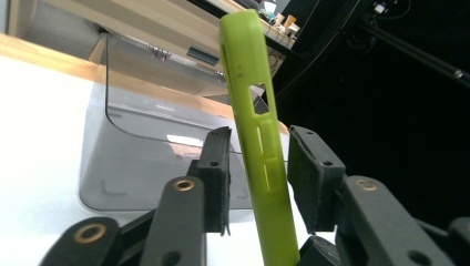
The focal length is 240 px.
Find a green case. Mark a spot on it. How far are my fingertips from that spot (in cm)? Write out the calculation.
Where the fingertips would meet: pixel (257, 146), depth ≈ 11.2 cm
Green case: pixel (242, 37), depth ≈ 8.8 cm
Ahead = object depth − fingertip depth = 8.8 − 11.2 = -2.4 cm
Right of the fingertips ≈ -0.8 cm
Down from the fingertips ≈ -4.2 cm
Total distance = √(ahead² + right² + down²) = √((-2.4)² + (-0.8)² + (-4.2)²) = 4.9 cm
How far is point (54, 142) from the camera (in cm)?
24.2
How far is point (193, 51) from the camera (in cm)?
146.1
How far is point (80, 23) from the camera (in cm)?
178.7
